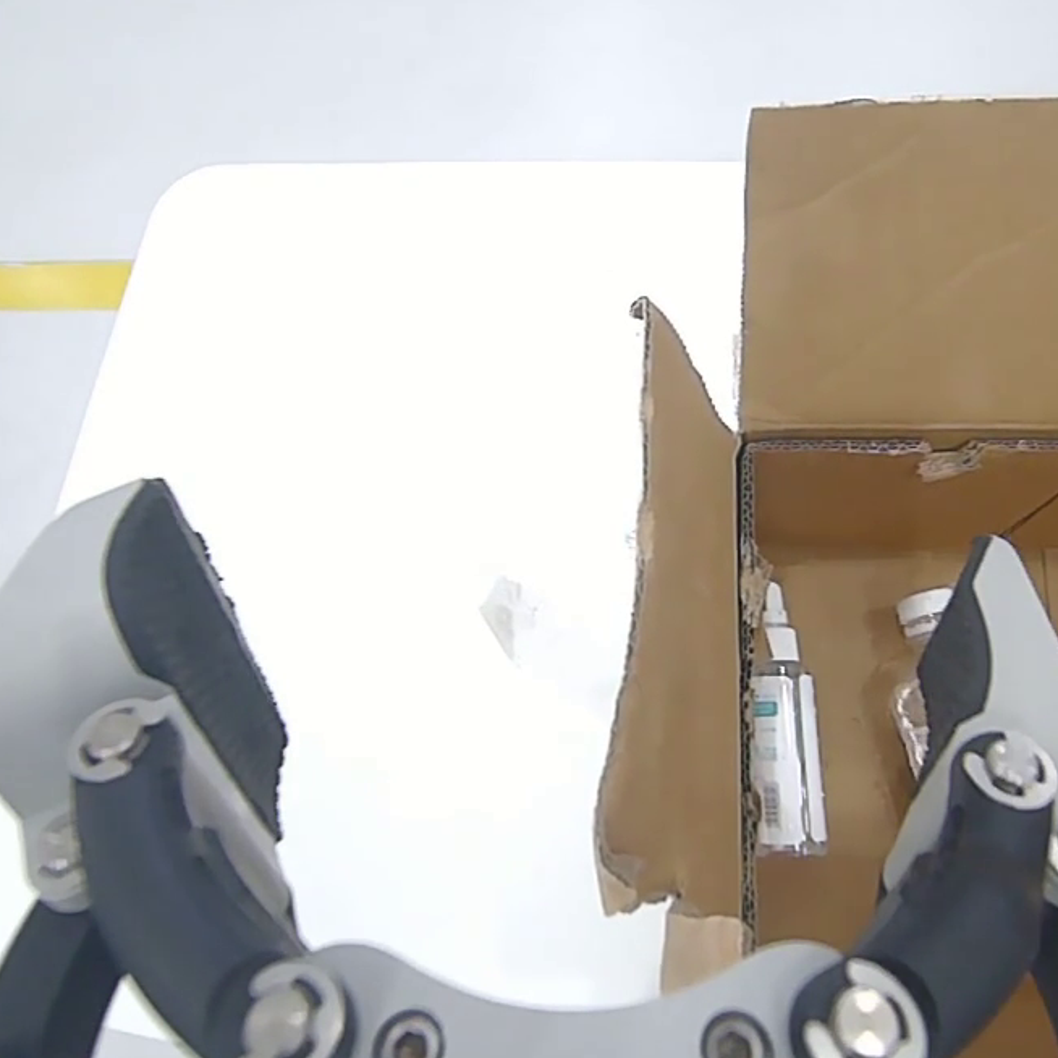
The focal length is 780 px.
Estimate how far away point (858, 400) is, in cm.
31.0
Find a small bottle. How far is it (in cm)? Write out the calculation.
Pixel: (785, 702)
Opposite edges: (771, 583), (793, 855)
Size in pixels = √((793 − 771)² + (855 − 583)²) = 273 px
Actual size ≈ 14.3 cm
Depth = focal length × actual size ÷ size in pixels = 780 × 14.3 ÷ 273 = 40.9 cm
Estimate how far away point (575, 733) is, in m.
0.447
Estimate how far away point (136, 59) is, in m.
1.497
